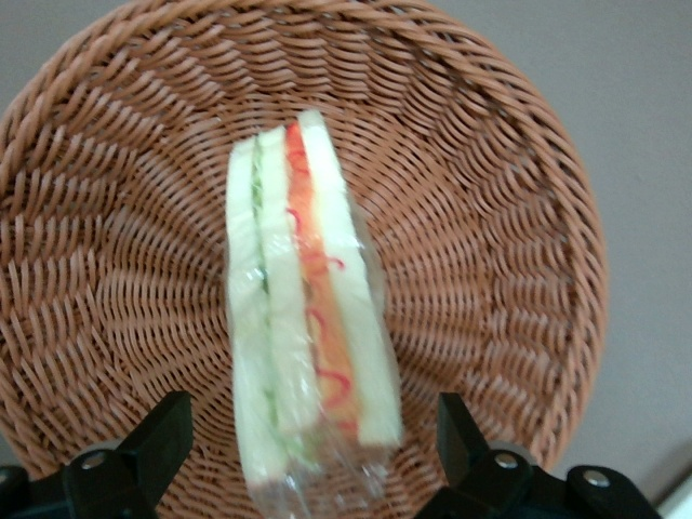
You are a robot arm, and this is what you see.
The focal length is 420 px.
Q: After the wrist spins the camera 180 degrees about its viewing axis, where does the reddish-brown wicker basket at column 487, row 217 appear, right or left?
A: Left
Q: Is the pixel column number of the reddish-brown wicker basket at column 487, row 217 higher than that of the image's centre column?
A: Yes
